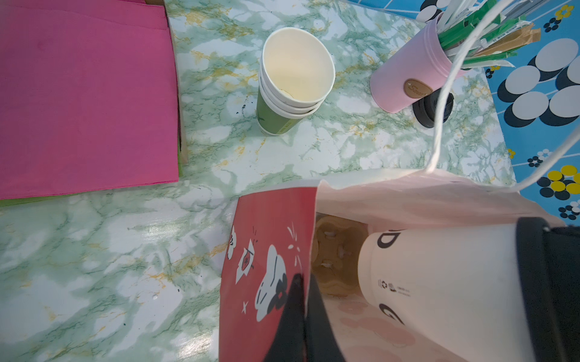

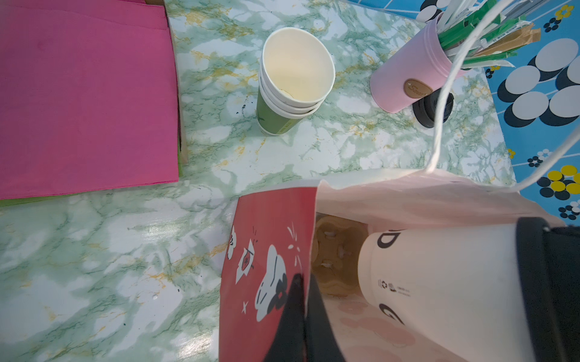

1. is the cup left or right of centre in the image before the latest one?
Right
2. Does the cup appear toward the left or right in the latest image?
Right
